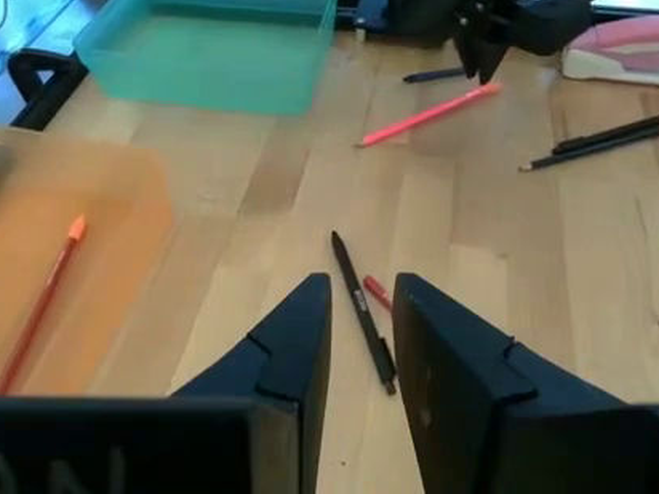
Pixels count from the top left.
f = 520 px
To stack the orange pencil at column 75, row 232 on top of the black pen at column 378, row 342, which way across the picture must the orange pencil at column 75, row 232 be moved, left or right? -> Right
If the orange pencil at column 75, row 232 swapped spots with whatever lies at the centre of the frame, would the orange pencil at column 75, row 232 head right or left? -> Right
